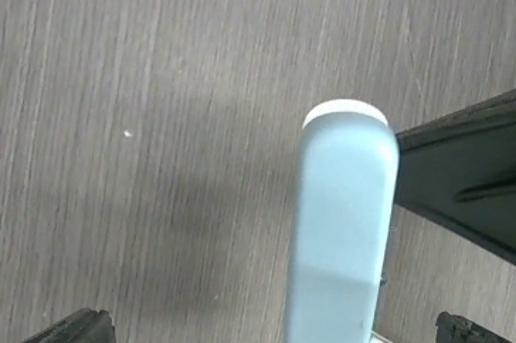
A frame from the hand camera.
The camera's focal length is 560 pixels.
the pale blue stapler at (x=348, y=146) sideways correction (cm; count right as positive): +2.1
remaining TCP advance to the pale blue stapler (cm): 3.6
